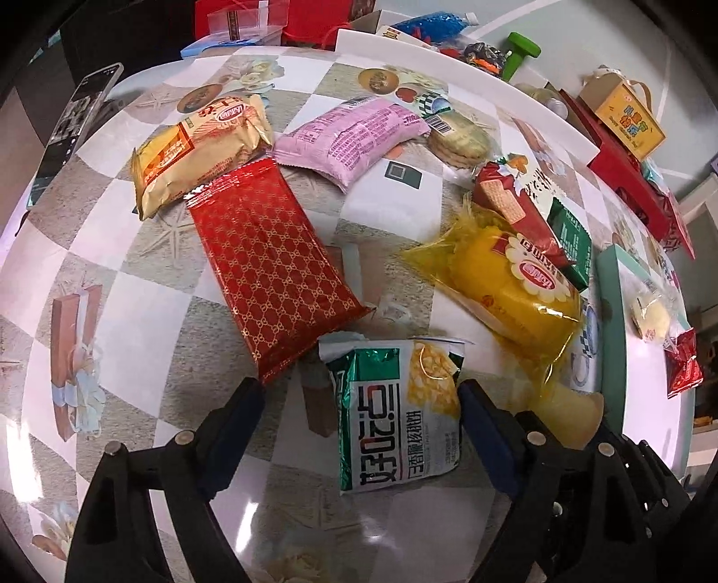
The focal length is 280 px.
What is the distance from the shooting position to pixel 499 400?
134 millimetres

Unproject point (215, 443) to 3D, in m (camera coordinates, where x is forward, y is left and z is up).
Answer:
(0.067, 0.042, -0.040)

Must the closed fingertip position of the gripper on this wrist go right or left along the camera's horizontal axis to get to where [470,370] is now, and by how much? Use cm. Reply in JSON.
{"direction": "right", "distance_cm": 6.1}

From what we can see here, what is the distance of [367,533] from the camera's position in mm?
102

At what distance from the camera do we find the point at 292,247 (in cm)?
12.9

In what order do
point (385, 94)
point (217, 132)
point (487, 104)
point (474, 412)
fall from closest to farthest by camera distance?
1. point (474, 412)
2. point (217, 132)
3. point (385, 94)
4. point (487, 104)

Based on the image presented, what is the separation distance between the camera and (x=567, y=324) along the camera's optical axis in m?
0.102

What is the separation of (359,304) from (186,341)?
0.087 m

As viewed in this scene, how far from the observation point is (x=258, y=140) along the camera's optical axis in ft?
0.442

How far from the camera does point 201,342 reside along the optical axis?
0.383 ft

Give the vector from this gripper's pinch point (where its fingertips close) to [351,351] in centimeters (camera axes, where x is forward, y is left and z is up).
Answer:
(-2.8, 0.2, 1.9)

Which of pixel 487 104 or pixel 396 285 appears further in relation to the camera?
pixel 487 104

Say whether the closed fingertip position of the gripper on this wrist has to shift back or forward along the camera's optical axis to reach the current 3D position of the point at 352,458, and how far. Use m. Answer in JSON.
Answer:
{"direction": "back", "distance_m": 0.035}

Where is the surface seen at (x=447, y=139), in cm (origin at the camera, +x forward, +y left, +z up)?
(16.8, -6.6, 12.5)

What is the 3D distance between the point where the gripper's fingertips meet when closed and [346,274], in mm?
53

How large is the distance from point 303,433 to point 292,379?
0.025 meters

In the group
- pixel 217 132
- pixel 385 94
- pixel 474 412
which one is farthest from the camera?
pixel 385 94

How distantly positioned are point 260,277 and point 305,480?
96 millimetres

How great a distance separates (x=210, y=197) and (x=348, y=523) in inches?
7.30

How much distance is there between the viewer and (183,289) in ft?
0.402

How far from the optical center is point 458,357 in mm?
112

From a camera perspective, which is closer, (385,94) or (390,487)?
(390,487)

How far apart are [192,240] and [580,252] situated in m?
0.261

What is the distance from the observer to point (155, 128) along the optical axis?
15.0 centimetres

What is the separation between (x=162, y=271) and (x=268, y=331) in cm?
7.5

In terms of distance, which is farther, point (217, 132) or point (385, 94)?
point (385, 94)

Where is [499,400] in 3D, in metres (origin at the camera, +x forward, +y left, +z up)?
(0.134, -0.080, -0.052)
